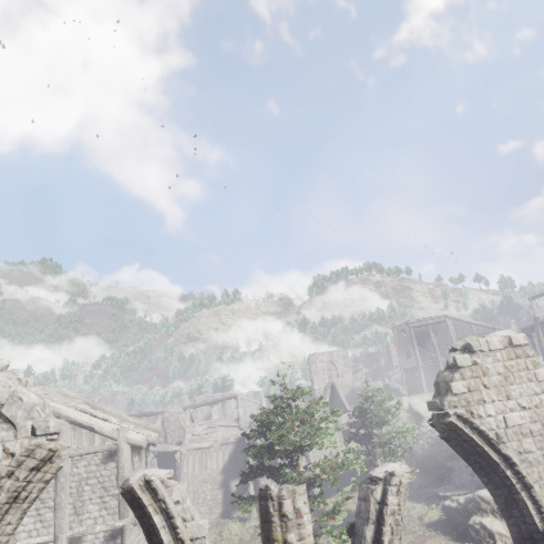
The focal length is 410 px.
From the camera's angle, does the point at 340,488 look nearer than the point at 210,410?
Yes

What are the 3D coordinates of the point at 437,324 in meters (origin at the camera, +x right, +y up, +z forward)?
(21.57, -6.78, 52.46)

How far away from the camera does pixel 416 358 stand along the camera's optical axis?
1992 inches

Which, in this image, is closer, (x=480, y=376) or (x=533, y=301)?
(x=480, y=376)

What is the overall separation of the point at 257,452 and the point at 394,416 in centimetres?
1197

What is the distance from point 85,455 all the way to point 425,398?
123 feet

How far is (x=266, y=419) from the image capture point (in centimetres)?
1595

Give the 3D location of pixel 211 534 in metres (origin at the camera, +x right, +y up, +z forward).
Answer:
(-3.99, -17.86, 29.22)

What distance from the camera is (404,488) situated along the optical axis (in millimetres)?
8508

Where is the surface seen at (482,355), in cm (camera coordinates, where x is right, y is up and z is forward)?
(533, -210, 1020)

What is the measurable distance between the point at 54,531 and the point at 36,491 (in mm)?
11826

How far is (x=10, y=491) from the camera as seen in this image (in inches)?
290

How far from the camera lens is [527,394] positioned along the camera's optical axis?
398 inches

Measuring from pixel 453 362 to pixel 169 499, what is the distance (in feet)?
23.3

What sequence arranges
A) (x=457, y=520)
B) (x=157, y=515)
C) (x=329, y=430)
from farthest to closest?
1. (x=457, y=520)
2. (x=329, y=430)
3. (x=157, y=515)

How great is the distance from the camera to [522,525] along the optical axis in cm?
905

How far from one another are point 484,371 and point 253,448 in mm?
9970

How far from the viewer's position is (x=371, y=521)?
8.31 meters

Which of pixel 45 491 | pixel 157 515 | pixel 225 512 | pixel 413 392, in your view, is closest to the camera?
pixel 157 515

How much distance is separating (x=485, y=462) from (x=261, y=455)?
334 inches

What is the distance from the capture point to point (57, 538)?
660 inches

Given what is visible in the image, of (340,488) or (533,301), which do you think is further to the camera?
(533,301)

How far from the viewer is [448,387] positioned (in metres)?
9.83
